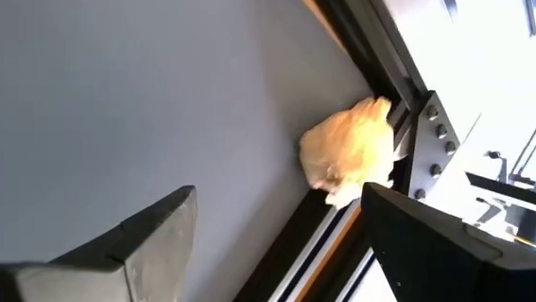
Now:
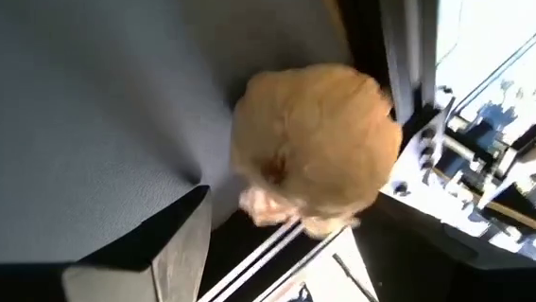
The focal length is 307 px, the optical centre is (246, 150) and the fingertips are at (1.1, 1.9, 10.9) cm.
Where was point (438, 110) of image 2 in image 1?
[431, 91]
